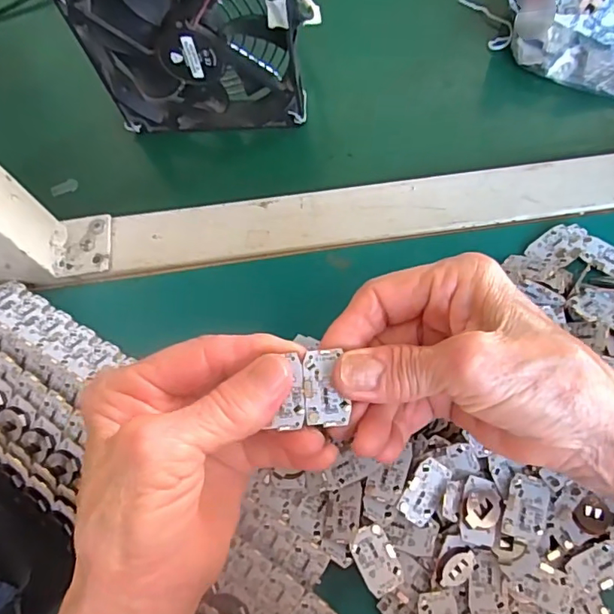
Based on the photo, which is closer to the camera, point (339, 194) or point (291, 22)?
point (291, 22)

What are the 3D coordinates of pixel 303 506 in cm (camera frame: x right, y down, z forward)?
(-0.1, 9.7, 24.9)

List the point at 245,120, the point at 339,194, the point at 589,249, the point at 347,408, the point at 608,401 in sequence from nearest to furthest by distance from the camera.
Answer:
the point at 608,401 → the point at 347,408 → the point at 589,249 → the point at 339,194 → the point at 245,120

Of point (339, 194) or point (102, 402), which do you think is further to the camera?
point (339, 194)

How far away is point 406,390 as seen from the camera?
7.56 inches

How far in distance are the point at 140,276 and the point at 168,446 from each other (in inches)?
6.84

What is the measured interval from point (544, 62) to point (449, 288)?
0.819ft

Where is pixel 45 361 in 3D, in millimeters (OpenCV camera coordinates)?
(-136, 30, 289)

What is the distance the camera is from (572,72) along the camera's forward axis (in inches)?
13.97

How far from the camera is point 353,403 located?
200 mm

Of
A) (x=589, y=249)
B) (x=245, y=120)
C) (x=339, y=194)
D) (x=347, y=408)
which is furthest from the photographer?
(x=245, y=120)

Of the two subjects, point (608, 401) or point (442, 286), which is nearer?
point (608, 401)

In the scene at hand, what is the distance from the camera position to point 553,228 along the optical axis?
30.1 cm

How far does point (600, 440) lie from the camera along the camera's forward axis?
0.566 ft

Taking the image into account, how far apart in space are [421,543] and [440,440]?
0.048 m

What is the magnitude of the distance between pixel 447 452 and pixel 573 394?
86mm

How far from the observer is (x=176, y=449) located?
0.592ft

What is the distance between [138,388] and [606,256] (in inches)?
10.35

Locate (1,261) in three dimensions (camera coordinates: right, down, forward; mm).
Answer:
(-168, -25, 310)

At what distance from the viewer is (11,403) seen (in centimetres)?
27.9

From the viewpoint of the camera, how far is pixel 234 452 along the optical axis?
0.741 ft

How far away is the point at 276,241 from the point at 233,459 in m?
0.148

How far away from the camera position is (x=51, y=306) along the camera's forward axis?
0.320m
